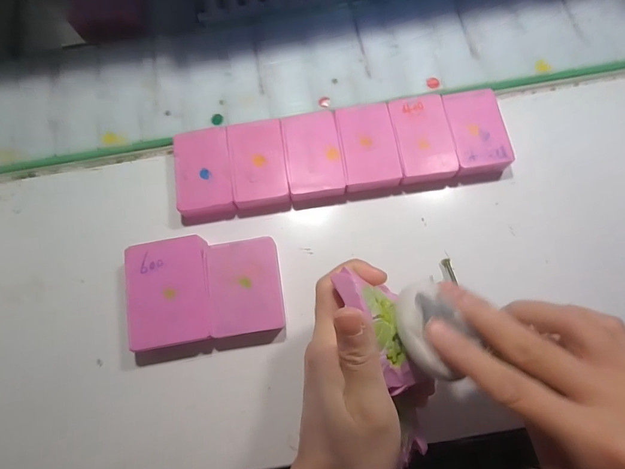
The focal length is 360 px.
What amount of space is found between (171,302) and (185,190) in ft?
0.291

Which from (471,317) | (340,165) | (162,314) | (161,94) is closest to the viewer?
(471,317)

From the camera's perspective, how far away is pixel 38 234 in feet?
0.976

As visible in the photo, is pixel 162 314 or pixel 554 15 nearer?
pixel 162 314

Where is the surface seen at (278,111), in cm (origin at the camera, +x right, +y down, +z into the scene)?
(-2.9, -10.7, 31.0)

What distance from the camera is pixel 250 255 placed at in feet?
0.876

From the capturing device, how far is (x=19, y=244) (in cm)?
29.6

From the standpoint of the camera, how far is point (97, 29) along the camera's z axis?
341mm

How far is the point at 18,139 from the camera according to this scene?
0.311 meters

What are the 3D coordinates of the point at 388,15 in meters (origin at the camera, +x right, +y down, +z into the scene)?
(0.070, -0.204, 0.331)

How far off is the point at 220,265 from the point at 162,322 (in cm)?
5.7

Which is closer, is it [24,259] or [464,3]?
[24,259]

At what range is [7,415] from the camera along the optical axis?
265mm

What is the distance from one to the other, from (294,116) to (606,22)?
0.957ft

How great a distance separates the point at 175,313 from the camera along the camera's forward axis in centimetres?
25.7

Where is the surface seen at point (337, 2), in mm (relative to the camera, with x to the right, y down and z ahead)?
(24, -223, 343)

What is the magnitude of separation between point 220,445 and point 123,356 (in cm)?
9.8

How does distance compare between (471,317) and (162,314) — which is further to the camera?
(162,314)

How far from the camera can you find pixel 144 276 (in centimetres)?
26.3

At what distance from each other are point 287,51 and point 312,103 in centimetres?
5.9

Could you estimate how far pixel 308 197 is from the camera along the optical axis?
28.7 cm

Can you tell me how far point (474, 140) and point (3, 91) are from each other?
419 millimetres

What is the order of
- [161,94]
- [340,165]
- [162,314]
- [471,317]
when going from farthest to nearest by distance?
1. [161,94]
2. [340,165]
3. [162,314]
4. [471,317]
